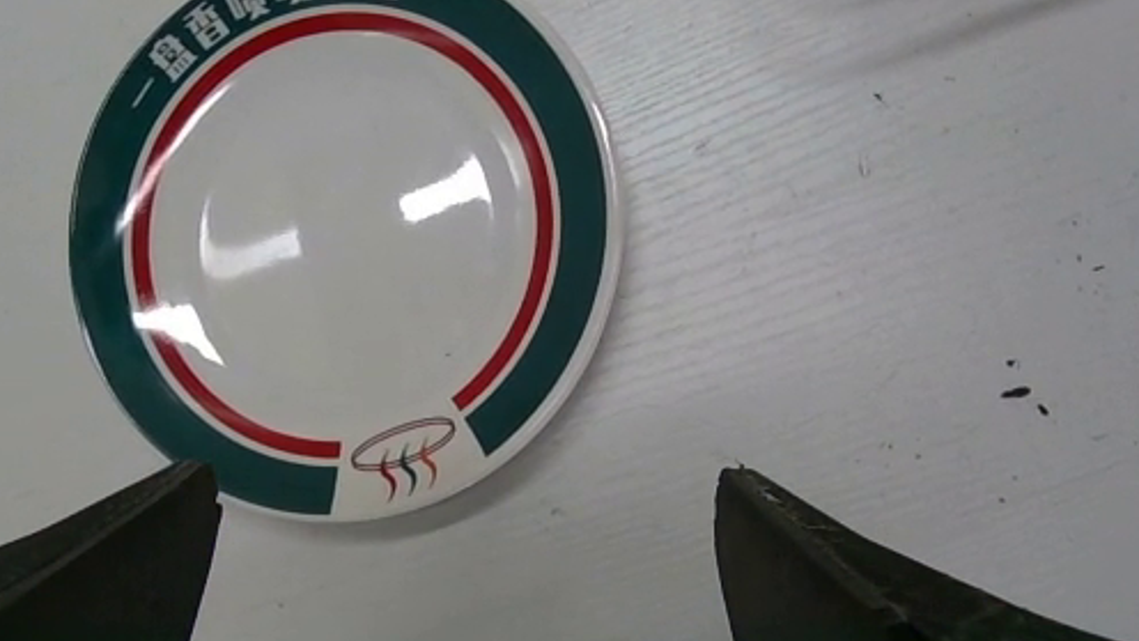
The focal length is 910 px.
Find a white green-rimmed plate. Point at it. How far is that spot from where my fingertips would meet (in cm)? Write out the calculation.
Where the fingertips would meet: at (460, 487), depth ≈ 14.9 cm
White green-rimmed plate: at (350, 210), depth ≈ 29.4 cm
Ahead = object depth - fingertip depth = 29.4 - 14.9 = 14.5 cm
Right of the fingertips ≈ -4.1 cm
Down from the fingertips ≈ -7.4 cm
Distance = √(ahead² + right² + down²) = √(14.5² + (-4.1)² + (-7.4)²) = 16.8 cm
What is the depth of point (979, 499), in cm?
26.6
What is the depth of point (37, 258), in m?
0.32
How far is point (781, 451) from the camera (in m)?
0.28
